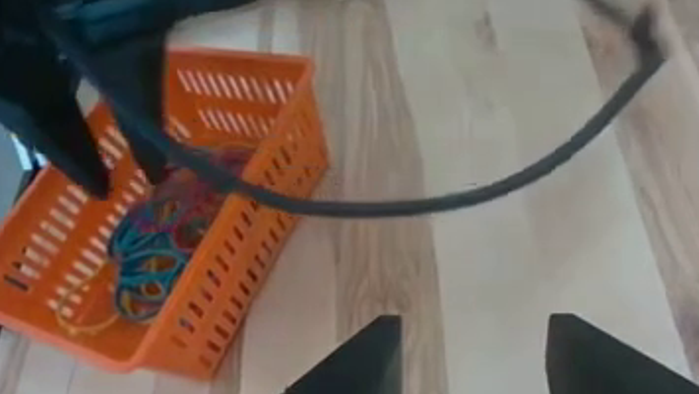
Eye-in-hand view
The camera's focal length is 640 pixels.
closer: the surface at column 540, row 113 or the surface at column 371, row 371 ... The surface at column 371, row 371
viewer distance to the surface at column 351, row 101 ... 35 centimetres
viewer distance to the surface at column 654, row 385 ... 7 centimetres
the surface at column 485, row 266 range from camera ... 26 centimetres
